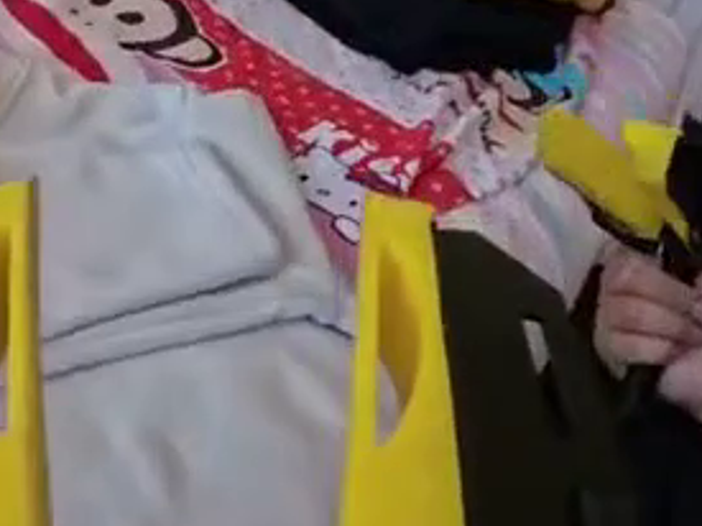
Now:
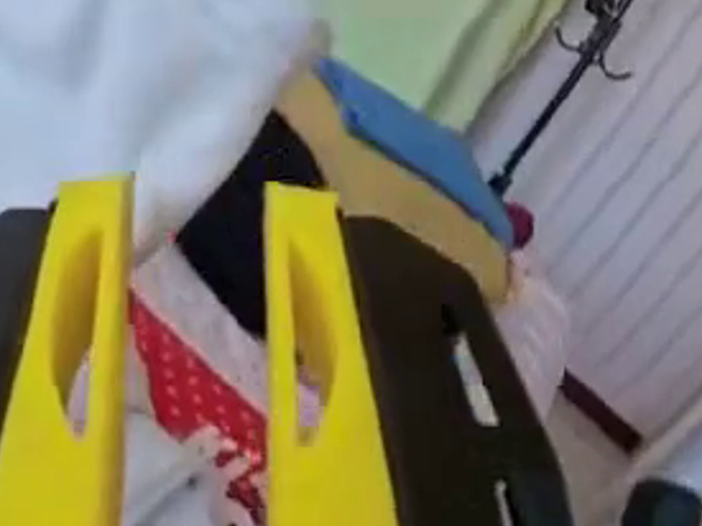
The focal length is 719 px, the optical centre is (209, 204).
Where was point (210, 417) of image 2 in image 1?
[325, 116]
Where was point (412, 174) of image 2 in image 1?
out of view
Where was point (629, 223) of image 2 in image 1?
out of view
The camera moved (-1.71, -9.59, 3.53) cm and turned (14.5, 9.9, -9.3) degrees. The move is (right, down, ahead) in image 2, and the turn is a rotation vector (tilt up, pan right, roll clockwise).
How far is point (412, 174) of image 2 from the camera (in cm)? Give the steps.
In image 1: out of view, so can't triangulate
Estimated depth ≈ 82.5 cm
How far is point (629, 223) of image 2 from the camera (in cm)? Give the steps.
In image 1: out of view, so can't triangulate
Estimated depth ≈ 259.9 cm
